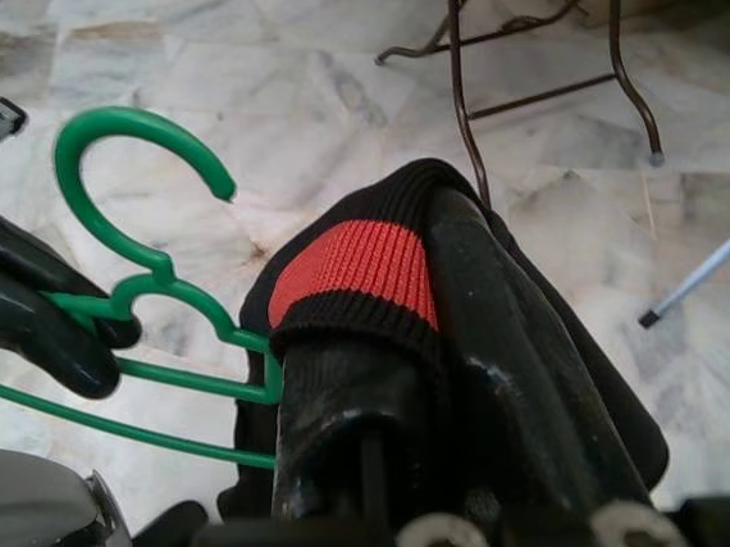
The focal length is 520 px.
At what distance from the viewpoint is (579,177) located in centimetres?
113.0

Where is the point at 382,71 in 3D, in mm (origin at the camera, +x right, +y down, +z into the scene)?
(45, -526, 1331)

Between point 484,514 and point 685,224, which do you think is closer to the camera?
point 484,514

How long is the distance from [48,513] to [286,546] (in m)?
0.40

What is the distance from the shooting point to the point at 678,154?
117.7 centimetres

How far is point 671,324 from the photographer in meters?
0.94

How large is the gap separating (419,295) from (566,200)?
1116 millimetres

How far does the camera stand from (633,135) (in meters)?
1.21

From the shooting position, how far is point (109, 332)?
0.20 m

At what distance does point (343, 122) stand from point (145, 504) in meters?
0.88

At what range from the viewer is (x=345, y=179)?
3.688 feet

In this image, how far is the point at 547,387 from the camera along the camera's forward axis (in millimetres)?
85

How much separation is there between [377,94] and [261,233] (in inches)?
19.47

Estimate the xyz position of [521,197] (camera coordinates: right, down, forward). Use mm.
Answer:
(331, -159, 1095)

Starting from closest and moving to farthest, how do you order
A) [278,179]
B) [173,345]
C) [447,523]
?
[447,523], [173,345], [278,179]

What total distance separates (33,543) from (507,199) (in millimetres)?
967

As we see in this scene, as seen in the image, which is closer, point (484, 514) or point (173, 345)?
point (484, 514)

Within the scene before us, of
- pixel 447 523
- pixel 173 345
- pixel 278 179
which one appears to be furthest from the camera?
pixel 278 179

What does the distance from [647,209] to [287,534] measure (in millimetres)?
1196

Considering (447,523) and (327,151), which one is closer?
(447,523)

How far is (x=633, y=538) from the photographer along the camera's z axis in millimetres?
64

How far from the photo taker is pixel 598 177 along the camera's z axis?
113.1 cm

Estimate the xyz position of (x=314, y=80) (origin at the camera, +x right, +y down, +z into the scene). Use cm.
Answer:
(-13.0, -49.7, 131.2)
